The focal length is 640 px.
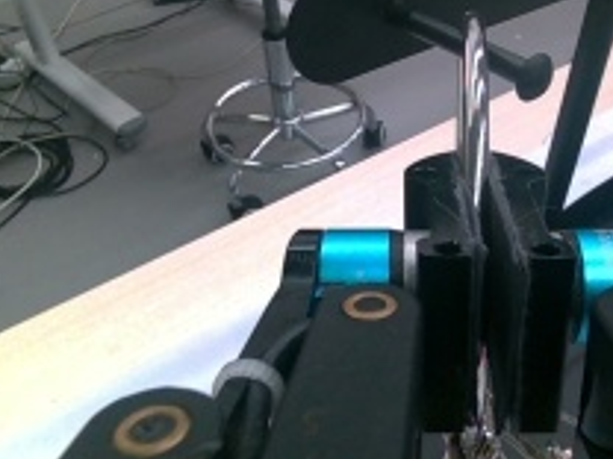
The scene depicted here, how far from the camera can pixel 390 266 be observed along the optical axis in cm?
8.9

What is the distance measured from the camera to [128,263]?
1.24 m

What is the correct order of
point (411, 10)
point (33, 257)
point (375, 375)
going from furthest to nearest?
1. point (33, 257)
2. point (411, 10)
3. point (375, 375)

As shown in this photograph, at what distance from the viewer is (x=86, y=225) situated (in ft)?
4.34

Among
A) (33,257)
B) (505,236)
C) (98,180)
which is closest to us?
(505,236)

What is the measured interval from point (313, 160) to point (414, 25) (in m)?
1.25

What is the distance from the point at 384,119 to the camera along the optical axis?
4.911 ft

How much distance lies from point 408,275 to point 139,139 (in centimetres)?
147.8

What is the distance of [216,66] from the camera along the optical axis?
170.7 centimetres

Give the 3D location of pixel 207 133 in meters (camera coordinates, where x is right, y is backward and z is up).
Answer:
(-0.196, -1.357, 0.198)

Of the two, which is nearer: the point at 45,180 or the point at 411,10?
the point at 411,10

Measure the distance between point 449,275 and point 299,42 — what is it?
7.0 cm

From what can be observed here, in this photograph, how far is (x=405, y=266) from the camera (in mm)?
88

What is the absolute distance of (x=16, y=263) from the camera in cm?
126.6

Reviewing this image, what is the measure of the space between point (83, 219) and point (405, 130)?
702 mm

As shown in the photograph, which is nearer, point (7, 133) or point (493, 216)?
point (493, 216)

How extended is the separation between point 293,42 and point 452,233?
2.45 inches

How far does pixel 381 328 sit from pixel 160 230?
1.25 metres

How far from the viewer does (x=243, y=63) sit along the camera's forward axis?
1708 millimetres

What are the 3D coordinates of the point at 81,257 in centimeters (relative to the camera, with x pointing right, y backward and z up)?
(-40.6, -126.3, -5.0)

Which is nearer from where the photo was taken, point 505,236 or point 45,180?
point 505,236

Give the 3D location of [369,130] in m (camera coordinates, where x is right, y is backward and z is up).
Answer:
(0.141, -1.392, 0.217)

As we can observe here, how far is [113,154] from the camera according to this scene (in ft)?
4.82
